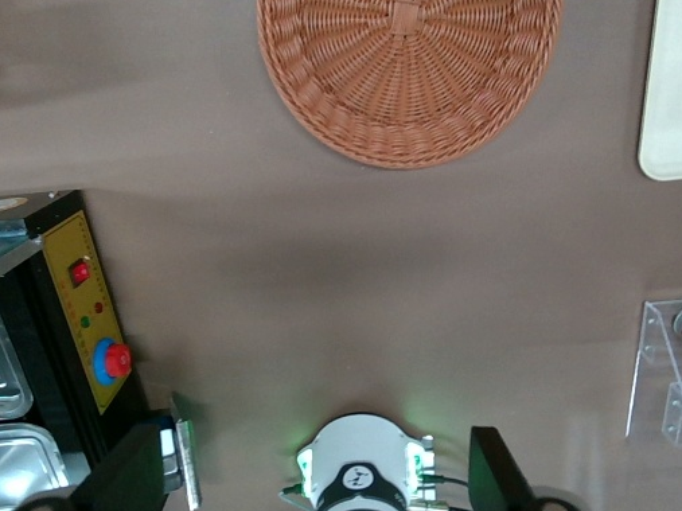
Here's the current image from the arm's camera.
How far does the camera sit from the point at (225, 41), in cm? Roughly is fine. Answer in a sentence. The camera sees the point at (225, 41) at a depth of 57 cm.
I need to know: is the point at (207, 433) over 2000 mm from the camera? no
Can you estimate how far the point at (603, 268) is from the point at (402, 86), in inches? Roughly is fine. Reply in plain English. Straight-line distance, the point at (402, 86) to the point at (603, 268): 14 in.
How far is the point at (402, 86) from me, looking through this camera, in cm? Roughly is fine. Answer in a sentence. The camera sees the point at (402, 86) at a depth of 57 cm.
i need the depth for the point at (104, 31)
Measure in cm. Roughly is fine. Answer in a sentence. The range from the camera to the point at (104, 31) is 57 cm.
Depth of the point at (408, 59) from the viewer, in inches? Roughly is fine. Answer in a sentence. The point at (408, 59) lies at roughly 22 in from the camera.
